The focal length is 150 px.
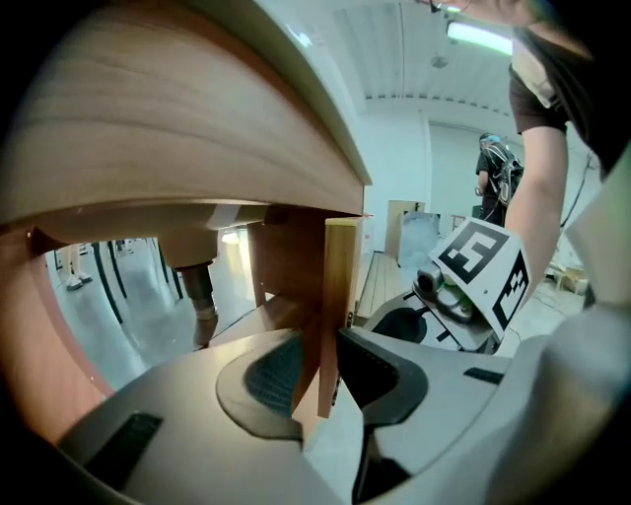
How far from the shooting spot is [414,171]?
2034 mm

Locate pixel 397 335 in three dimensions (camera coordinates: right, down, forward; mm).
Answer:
(95, 97, 148)

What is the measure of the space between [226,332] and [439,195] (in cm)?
311.1

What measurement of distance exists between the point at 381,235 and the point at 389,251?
318mm

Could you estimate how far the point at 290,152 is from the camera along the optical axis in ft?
0.254

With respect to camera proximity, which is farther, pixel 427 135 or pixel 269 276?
pixel 427 135

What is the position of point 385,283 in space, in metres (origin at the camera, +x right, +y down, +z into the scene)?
(0.631, 0.286, 1.287)

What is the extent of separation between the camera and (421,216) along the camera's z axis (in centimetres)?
173.3

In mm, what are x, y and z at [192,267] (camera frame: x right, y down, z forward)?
(-158, 20, 160)

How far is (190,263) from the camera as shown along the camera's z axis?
6.05 inches

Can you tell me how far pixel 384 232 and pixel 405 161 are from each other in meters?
1.281

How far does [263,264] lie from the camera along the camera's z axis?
19.76 inches

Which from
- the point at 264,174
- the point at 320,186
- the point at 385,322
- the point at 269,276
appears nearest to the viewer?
the point at 264,174

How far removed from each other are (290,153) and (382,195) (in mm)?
2694

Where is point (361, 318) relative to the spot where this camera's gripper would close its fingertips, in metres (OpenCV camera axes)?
(0.266, 0.345, 0.735)

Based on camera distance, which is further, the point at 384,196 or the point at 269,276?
the point at 384,196

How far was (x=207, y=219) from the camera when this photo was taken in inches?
4.78

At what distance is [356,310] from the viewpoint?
0.874 m

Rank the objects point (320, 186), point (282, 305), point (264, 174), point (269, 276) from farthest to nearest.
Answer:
point (269, 276), point (282, 305), point (320, 186), point (264, 174)

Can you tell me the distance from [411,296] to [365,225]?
1.925 meters

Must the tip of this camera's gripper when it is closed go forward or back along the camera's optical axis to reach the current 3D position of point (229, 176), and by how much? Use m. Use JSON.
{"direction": "back", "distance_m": 0.061}

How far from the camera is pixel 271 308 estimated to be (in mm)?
404

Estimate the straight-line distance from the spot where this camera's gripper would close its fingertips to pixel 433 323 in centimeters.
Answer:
11.1

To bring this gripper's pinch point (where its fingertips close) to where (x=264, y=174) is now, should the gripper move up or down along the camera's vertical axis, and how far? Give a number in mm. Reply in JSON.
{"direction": "up", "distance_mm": 91}

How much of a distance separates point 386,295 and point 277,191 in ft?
4.003

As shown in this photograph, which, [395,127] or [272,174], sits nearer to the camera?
[272,174]

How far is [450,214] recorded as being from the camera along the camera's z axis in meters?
2.019
